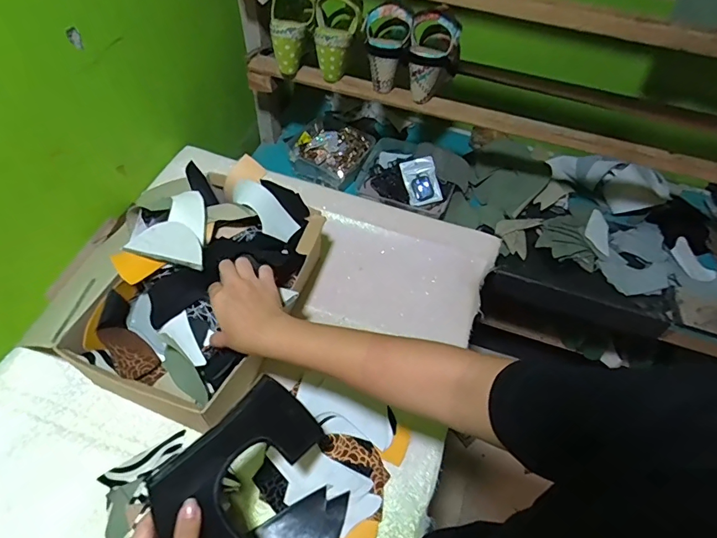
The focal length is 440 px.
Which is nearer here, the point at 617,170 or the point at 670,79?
the point at 670,79

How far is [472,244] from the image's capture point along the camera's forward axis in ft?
2.445

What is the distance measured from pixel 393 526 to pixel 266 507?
0.150 metres

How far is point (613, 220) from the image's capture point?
978 mm

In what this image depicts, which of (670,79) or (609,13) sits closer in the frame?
(609,13)

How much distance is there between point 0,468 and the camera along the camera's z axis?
0.530m

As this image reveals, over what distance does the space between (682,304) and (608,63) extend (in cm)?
48.6

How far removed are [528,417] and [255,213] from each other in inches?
17.62

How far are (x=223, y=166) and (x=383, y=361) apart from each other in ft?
1.768

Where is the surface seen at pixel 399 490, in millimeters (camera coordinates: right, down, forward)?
(51, 272, 542)

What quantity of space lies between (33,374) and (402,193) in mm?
685

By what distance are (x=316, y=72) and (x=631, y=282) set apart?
727 millimetres

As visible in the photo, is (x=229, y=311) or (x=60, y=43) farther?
(x=60, y=43)

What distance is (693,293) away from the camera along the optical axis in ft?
2.844

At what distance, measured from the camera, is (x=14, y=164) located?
1.716ft

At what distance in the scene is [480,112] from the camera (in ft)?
2.556

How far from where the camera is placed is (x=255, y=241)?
0.609 meters

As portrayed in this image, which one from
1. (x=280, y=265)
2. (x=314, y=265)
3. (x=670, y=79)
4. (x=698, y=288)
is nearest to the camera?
(x=280, y=265)

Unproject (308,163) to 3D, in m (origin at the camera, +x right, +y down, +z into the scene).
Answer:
(-0.108, -0.227, 0.953)

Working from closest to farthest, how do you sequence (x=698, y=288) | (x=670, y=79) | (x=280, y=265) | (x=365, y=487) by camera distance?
(x=365, y=487) < (x=280, y=265) < (x=670, y=79) < (x=698, y=288)

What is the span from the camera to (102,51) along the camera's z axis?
0.618 m

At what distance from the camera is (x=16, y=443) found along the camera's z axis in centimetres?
54.6

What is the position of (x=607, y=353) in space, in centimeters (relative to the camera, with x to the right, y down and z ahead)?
(67.3, 23.0, 119.6)
